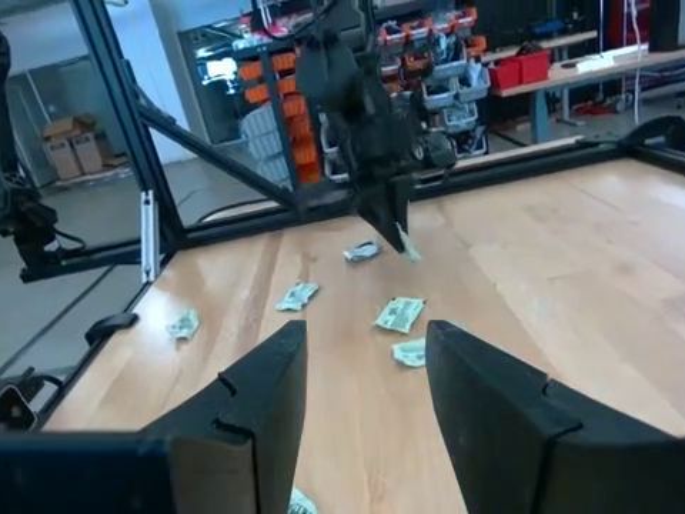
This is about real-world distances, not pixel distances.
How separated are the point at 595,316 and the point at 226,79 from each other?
15.820 ft

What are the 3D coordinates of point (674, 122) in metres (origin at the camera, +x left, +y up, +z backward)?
(-0.485, 0.198, -0.695)

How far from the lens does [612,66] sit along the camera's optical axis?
7.028ft

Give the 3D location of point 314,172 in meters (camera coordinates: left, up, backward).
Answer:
(0.168, 0.499, -2.708)

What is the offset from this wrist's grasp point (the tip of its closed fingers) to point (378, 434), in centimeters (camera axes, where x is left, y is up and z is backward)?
(-1.8, -9.8, -19.4)

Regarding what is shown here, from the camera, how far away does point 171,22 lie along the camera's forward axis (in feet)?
14.514

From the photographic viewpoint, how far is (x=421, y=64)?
2176mm

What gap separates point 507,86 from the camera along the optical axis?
2160 mm

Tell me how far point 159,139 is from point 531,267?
547 mm

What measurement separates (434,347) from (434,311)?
1.100ft

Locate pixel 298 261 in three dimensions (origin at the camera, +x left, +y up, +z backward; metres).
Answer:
(0.058, -0.007, -0.601)

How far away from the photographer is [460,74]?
84.93 inches

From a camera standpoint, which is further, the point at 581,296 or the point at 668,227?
the point at 668,227

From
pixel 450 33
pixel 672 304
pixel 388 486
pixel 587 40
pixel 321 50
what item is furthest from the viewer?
pixel 587 40

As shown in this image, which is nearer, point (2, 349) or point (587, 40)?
point (2, 349)

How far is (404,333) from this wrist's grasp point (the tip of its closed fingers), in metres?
0.303

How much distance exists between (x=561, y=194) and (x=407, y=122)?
0.949 feet

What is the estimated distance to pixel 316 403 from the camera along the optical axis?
34.4 cm

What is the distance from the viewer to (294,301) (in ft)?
1.627

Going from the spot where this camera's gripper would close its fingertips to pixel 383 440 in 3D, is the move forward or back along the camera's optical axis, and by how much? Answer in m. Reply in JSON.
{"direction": "forward", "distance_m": 0.190}

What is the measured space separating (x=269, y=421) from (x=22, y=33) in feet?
18.916

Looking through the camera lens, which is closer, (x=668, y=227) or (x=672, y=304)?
(x=672, y=304)

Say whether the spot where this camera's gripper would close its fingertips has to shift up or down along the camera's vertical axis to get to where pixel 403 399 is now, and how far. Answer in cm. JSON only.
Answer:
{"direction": "down", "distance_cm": 8.2}

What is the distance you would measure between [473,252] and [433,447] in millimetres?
285

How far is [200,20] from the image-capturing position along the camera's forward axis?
14.567 ft

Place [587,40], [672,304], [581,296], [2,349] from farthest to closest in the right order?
[587,40]
[2,349]
[581,296]
[672,304]

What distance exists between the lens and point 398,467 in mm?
277
